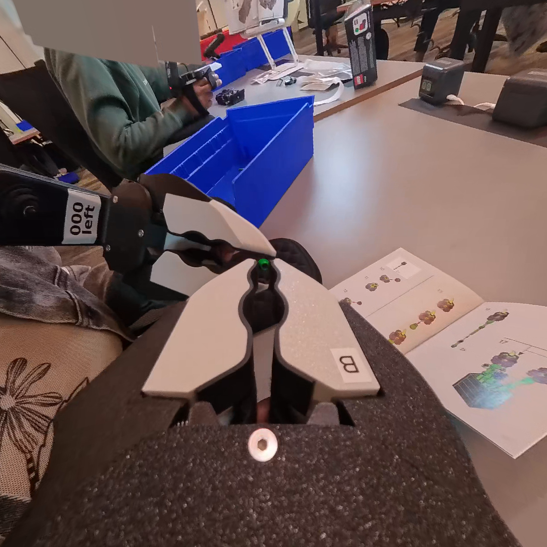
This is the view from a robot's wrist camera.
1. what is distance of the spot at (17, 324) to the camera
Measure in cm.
Roughly 17.1 centimetres from the viewpoint.
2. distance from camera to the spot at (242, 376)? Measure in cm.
That's 7.0 centimetres.
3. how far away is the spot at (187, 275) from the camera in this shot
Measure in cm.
Close to 16.7 centimetres.
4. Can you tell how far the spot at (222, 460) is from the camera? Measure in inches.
Roughly 1.8 inches.
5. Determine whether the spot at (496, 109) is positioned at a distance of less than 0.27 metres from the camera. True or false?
false
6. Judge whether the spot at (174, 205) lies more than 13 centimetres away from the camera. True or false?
true
